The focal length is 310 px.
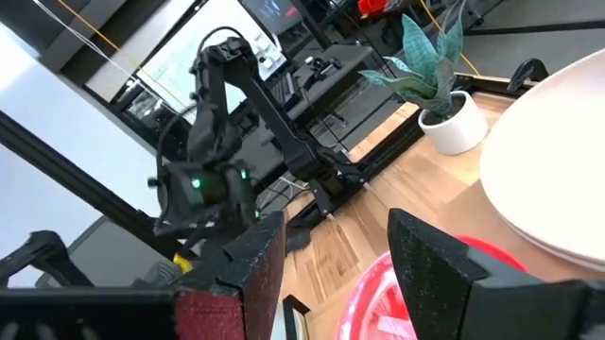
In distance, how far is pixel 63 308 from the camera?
0.116ft

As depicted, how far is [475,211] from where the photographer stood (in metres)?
0.276

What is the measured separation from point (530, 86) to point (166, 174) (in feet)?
2.002

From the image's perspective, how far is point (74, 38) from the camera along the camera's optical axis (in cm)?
302.3

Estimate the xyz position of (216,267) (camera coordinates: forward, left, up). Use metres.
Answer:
(0.066, 0.019, -0.021)

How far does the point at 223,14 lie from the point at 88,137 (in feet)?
6.163

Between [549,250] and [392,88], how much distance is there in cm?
38.5

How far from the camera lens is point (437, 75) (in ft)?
1.614

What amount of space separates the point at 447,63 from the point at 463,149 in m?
0.167

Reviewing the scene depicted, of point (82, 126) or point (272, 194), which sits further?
point (82, 126)

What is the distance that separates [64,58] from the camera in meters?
3.071

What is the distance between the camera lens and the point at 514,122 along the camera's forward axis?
27.4cm

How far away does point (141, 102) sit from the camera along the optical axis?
3365mm

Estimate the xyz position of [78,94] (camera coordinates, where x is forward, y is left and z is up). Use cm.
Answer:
(313.4, 236.5, 78.5)

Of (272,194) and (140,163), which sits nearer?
(272,194)

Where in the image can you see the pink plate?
(397, 293)

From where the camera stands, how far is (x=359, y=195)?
26.94 inches

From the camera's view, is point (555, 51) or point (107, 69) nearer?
point (555, 51)
